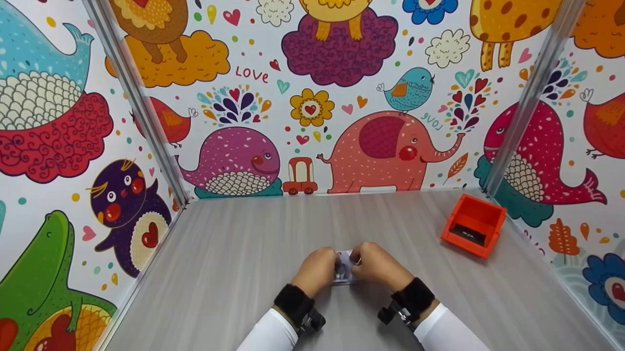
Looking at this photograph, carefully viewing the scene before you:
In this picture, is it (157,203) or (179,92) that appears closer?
(179,92)

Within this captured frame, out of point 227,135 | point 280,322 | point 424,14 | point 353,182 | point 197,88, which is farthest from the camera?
point 353,182

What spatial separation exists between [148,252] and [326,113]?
0.743 meters

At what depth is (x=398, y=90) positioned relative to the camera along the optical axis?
0.790 m

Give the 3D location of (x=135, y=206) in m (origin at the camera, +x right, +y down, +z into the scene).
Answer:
(-0.545, 0.109, 0.783)

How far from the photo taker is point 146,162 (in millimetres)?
839

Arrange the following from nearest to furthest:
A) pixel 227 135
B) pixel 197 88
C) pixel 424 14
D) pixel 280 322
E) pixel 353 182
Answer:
1. pixel 280 322
2. pixel 424 14
3. pixel 197 88
4. pixel 227 135
5. pixel 353 182

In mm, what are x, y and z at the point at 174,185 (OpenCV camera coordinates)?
(-524, 52, 960)

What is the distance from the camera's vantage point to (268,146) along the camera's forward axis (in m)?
0.899

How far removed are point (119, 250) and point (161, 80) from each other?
1.660 feet

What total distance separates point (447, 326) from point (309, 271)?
11.27 inches

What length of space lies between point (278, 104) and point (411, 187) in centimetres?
60.3

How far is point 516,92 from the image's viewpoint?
79.3 cm

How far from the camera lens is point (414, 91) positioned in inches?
31.12

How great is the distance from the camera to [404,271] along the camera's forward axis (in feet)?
1.835

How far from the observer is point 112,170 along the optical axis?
71.0cm

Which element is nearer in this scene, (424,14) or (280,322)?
(280,322)

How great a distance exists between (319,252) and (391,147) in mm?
475

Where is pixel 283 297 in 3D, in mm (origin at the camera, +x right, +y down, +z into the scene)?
(-62, 264, 532)

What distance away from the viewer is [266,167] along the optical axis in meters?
0.951

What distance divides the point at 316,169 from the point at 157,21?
644 mm

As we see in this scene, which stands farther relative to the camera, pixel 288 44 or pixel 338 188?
pixel 338 188

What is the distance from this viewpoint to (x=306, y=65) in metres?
0.750
